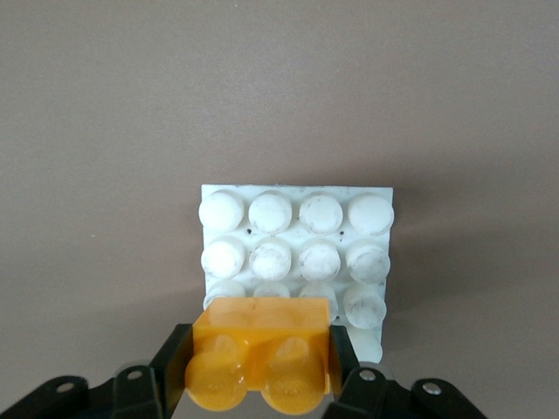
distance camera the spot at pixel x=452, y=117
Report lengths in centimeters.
~21.5 centimeters.
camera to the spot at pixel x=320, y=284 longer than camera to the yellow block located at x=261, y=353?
Yep.
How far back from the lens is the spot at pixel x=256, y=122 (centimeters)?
~22.2 centimeters.
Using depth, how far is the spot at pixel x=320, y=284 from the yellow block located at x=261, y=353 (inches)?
~3.8 inches.
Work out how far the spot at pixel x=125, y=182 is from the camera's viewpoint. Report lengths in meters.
~0.234 meters.
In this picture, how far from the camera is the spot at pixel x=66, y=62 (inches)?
~8.6 inches.
